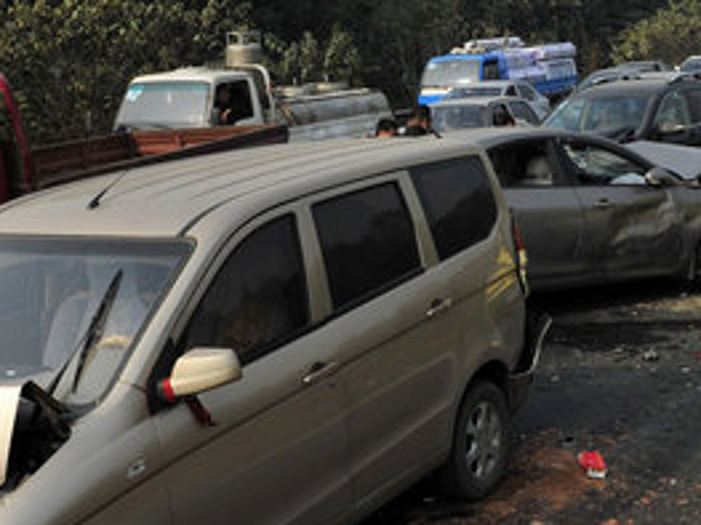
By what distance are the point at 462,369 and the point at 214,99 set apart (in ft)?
33.4

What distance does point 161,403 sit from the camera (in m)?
4.18

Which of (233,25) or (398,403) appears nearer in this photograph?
(398,403)

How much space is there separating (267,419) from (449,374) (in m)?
1.44

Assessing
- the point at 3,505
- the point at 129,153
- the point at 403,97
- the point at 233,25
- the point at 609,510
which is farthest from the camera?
the point at 403,97

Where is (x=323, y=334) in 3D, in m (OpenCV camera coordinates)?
(-0.11, 0.30, 4.95)

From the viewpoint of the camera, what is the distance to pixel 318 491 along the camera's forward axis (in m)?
4.87

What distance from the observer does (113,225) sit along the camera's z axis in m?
4.85

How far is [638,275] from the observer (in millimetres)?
10282

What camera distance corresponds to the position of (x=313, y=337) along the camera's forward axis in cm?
489

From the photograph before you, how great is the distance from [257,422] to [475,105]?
14.6 m

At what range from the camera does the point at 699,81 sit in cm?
1563

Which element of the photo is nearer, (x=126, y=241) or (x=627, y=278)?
(x=126, y=241)

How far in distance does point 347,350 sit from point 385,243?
694 millimetres

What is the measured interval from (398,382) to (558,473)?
5.09 ft

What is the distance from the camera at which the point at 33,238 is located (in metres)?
4.95

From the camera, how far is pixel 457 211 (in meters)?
6.13

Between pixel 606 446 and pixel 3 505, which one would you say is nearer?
pixel 3 505

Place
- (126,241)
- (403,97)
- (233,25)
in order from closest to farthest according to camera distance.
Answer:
(126,241)
(233,25)
(403,97)

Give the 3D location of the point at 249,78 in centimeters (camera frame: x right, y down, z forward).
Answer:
(-135, -247, 1610)

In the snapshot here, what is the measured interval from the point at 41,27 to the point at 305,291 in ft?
59.4

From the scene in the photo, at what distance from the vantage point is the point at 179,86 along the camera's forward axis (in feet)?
51.5

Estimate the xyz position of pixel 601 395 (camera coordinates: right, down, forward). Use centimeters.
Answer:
(168, 90, 782)
